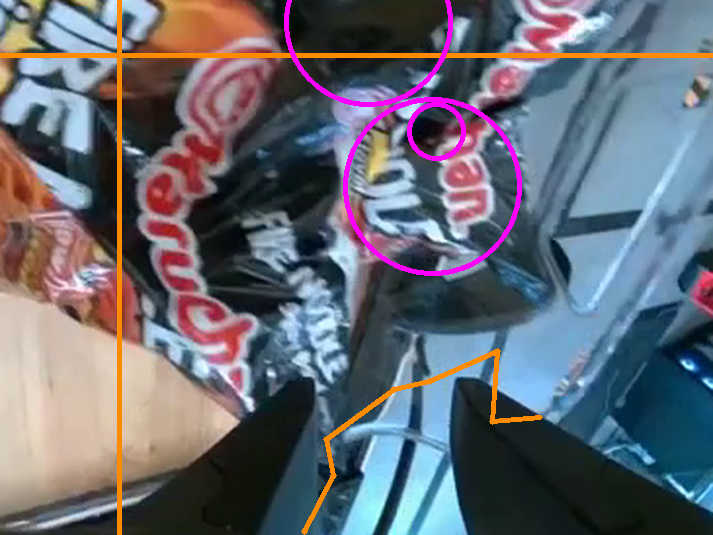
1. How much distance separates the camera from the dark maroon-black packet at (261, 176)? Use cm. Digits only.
11.8
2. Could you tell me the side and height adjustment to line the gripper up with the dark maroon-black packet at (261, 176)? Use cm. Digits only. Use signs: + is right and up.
-2.3, 3.6
